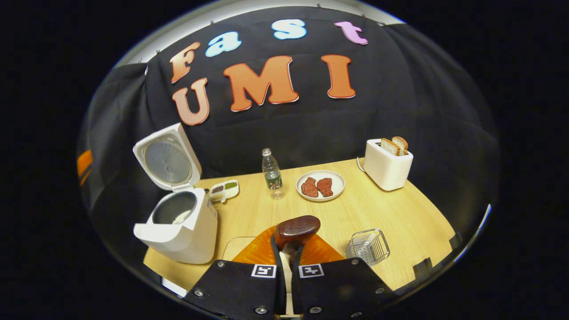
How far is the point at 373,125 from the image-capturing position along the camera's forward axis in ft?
2.450

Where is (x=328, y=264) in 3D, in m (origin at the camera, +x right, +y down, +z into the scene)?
(0.026, 0.071, 0.064)

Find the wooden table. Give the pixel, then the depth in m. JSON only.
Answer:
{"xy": [400, 222], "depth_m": 0.310}

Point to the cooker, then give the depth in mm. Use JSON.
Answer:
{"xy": [178, 226], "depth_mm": 214}

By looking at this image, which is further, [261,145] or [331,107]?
[261,145]

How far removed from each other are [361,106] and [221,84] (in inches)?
31.79

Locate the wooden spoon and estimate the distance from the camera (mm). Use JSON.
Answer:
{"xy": [297, 228], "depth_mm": 97}

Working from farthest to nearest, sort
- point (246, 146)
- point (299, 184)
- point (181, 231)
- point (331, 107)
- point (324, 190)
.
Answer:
point (246, 146)
point (331, 107)
point (299, 184)
point (324, 190)
point (181, 231)

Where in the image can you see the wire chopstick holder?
(367, 246)

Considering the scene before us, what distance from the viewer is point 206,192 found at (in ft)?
2.224

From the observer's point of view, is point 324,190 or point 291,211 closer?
point 291,211

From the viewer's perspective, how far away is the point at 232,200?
0.598m

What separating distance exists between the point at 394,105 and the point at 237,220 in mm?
1134

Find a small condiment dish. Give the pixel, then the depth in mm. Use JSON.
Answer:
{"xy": [224, 190], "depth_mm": 667}

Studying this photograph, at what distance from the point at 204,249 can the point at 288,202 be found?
36.6 cm

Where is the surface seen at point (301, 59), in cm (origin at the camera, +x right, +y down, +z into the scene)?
(8.3, -61.5, 56.0)

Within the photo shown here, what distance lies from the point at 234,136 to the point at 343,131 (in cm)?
63.9

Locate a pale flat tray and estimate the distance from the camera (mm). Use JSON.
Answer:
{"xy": [235, 246], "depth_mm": 356}

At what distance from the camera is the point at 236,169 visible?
2.915ft

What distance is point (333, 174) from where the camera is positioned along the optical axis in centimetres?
63.1

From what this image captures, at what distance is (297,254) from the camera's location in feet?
0.275

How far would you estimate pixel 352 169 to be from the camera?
680mm

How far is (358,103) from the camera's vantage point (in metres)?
0.685
